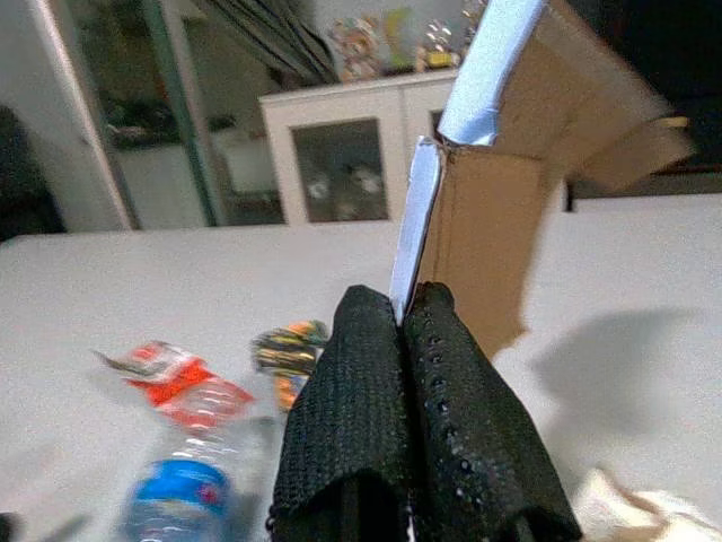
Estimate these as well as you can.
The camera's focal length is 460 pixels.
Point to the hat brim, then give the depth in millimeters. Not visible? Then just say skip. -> skip
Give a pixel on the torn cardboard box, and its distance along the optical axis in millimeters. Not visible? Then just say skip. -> (531,157), 153 mm
